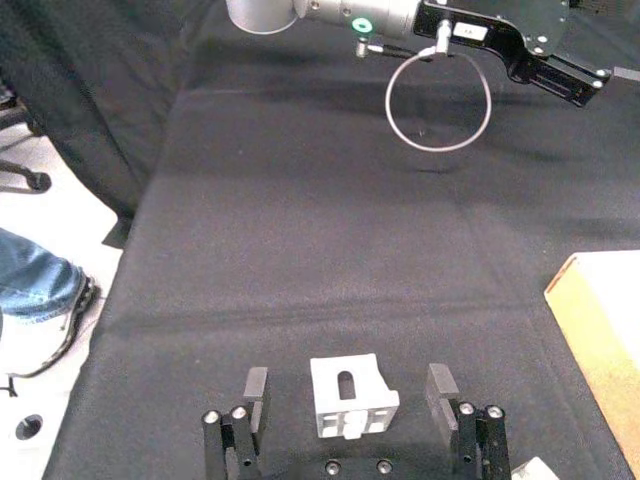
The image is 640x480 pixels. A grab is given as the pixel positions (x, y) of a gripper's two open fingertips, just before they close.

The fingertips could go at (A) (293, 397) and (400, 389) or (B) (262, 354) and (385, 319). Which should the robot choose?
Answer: A

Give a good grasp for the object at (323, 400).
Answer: [[290, 392], [405, 389]]

